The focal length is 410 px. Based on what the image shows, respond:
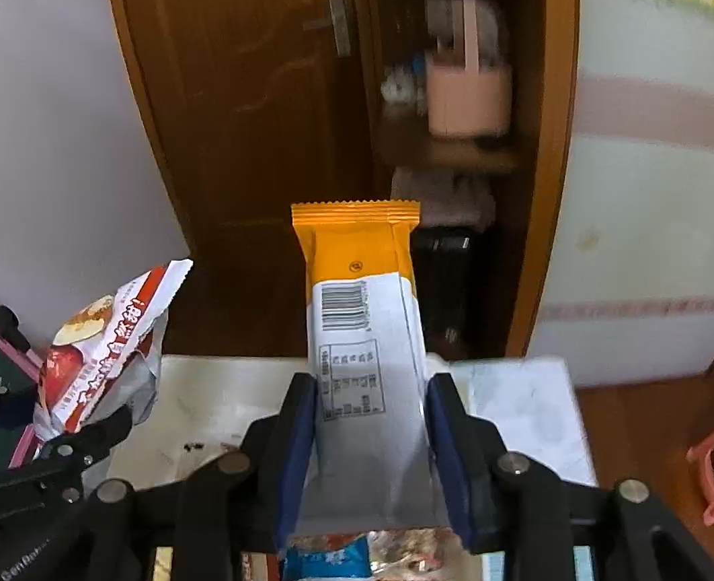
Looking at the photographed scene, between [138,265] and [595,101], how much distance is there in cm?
147.2

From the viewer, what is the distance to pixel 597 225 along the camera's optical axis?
0.713m

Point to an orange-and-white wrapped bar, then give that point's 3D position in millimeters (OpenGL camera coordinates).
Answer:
(364,353), at (2, -19, -124)

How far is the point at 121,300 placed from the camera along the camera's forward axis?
0.545 ft

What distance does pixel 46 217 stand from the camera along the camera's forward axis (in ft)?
3.010

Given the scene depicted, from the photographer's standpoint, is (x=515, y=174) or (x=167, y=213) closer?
(x=515, y=174)

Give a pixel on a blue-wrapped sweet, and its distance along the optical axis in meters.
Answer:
(327, 561), 0.248 meters

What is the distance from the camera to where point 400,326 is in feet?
0.418

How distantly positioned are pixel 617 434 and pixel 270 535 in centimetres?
122.0

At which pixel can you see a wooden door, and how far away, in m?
(236,83), 1.212 m

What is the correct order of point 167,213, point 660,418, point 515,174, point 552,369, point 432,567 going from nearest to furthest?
point 432,567 → point 552,369 → point 515,174 → point 660,418 → point 167,213

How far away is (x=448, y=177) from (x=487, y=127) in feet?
1.140

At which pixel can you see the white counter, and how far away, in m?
[525, 400], 0.394 m

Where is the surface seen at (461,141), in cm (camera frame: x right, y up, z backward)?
(21.5, 30.7, -79.0)

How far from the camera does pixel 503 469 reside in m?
0.076

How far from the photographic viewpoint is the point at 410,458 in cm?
10.7

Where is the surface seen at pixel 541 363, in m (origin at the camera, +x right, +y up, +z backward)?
(0.206, -0.084, -0.424)

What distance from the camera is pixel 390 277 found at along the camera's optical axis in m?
0.140

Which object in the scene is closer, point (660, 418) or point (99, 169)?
point (660, 418)

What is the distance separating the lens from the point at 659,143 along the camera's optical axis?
569 millimetres

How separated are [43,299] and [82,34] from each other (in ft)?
2.738
